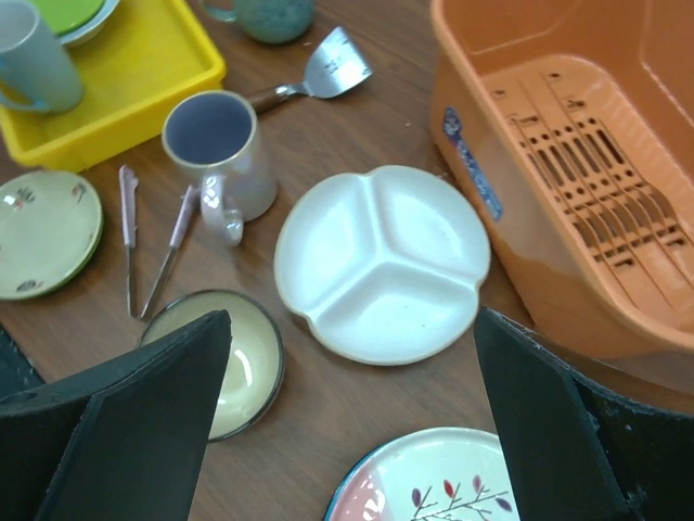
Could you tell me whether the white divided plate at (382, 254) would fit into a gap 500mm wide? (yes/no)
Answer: yes
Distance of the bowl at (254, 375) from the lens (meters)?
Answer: 0.405m
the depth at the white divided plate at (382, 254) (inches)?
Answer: 16.8in
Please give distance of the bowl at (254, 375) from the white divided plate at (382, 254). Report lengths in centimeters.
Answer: 17.0cm
